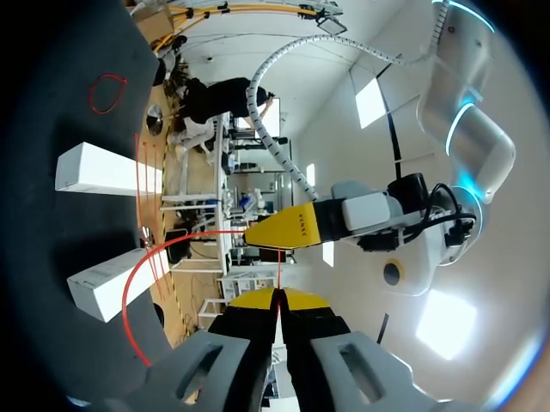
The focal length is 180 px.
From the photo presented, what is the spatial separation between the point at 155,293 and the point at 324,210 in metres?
2.04

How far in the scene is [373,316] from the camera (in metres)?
2.01

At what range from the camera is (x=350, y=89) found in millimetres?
2384

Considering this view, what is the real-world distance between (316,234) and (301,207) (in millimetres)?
20

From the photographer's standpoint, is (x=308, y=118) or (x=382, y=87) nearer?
(x=382, y=87)

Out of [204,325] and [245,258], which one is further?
[245,258]

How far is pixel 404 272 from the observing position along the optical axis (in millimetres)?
122

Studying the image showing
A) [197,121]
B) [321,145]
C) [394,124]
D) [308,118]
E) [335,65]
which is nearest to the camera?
[197,121]

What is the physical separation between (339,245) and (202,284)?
271.0 centimetres

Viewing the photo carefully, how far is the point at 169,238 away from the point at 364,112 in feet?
9.18

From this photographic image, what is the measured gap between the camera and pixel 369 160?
2.20m

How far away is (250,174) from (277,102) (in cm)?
378.5

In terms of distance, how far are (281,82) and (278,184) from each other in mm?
3579

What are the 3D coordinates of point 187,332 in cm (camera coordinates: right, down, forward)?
(-132.1, 177.0, 191.7)

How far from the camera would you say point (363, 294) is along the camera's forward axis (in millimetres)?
2333

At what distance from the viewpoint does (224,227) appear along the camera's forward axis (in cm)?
195.5

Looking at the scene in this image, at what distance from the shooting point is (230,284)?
4.32 meters

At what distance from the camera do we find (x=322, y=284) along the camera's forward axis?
4.07m

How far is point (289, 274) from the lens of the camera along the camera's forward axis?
487.0 cm

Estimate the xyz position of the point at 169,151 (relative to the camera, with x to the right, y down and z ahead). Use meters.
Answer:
(-1.411, -0.751, 1.936)

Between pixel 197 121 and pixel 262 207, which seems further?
pixel 262 207

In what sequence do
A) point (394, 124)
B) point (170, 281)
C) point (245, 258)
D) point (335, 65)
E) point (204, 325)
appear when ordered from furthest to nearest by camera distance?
point (245, 258) → point (204, 325) → point (335, 65) → point (170, 281) → point (394, 124)

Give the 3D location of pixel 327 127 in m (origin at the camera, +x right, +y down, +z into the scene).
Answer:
(1.036, -1.770, 3.514)
